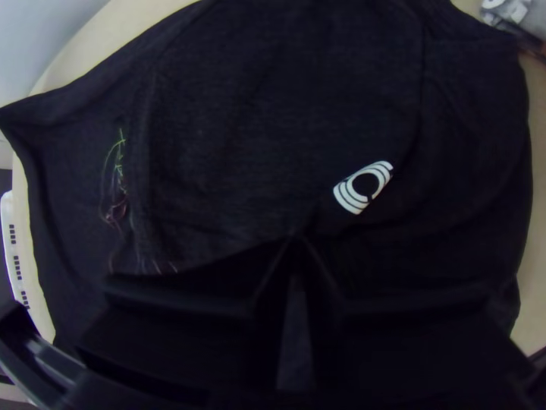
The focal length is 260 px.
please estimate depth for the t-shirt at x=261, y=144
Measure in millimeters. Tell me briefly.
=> The z-distance from the camera to the t-shirt at x=261, y=144 is 138 millimeters.
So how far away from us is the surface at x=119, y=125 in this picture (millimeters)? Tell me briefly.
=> The surface at x=119, y=125 appears at a camera distance of 195 millimeters.
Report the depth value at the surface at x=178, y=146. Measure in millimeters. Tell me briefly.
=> In this image, the depth of the surface at x=178, y=146 is roughly 156 millimeters.
